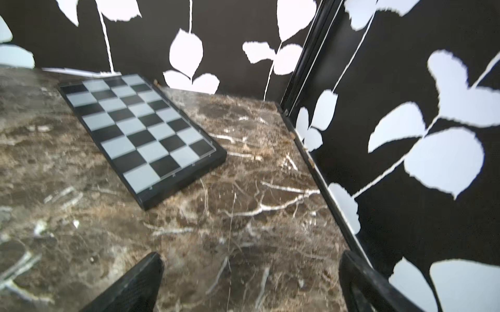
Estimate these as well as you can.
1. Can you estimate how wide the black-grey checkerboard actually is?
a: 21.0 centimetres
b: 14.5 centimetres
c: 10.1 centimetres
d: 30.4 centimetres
b
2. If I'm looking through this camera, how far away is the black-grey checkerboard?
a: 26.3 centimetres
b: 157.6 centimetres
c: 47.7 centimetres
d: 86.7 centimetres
a
